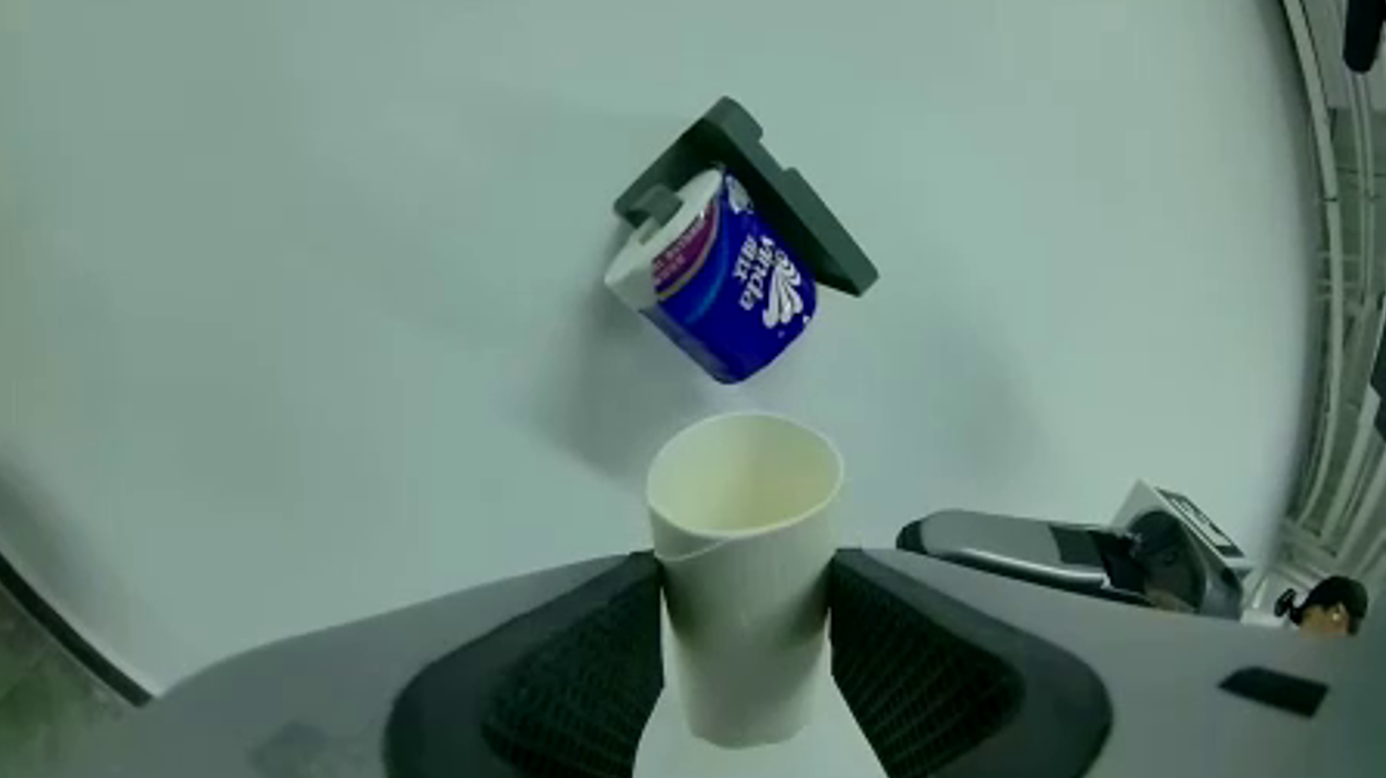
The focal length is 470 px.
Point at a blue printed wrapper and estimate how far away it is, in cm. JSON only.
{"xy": [733, 299], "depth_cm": 26.5}
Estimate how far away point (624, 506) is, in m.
0.41
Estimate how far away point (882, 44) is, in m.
0.39
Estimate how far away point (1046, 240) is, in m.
0.50
